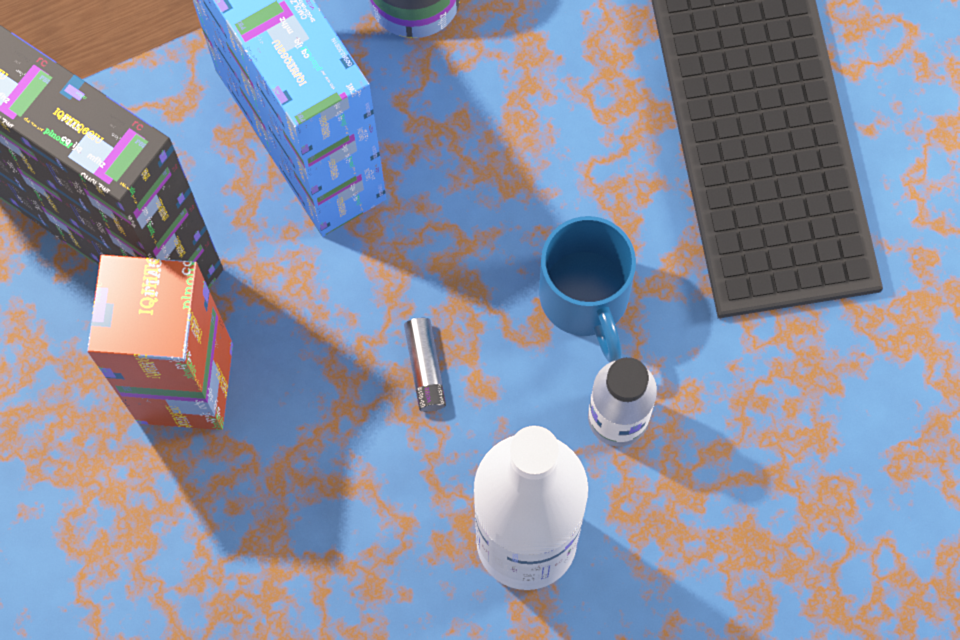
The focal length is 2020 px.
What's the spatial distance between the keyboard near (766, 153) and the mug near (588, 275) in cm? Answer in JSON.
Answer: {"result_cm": 17}
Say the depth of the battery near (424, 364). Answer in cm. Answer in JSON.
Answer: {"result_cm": 155}
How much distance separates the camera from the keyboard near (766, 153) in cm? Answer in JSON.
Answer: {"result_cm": 160}
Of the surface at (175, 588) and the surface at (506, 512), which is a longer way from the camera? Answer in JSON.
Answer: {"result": "surface at (175, 588)"}
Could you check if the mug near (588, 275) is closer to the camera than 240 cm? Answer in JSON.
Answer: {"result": true}
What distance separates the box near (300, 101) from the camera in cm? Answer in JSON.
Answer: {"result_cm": 138}
